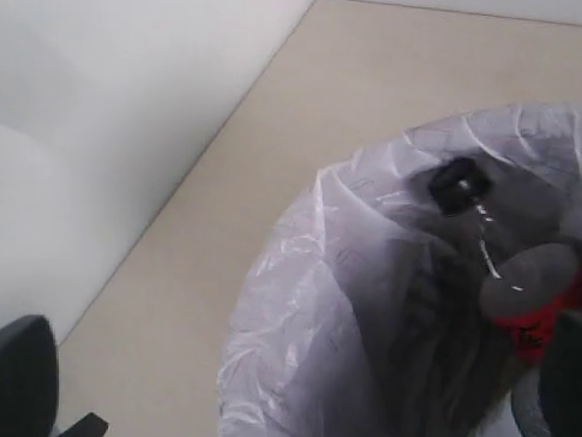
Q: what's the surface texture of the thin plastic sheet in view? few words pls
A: wrinkled and creased
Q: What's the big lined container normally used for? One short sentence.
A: It's used for collecting trash.
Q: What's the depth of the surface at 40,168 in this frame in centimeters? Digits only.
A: 69.9
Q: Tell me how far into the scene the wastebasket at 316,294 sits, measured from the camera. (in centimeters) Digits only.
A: 35.3
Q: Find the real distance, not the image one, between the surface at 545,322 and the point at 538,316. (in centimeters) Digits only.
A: 0.4
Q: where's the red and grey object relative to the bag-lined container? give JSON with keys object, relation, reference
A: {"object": "red and grey object", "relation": "in", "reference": "bag-lined container"}
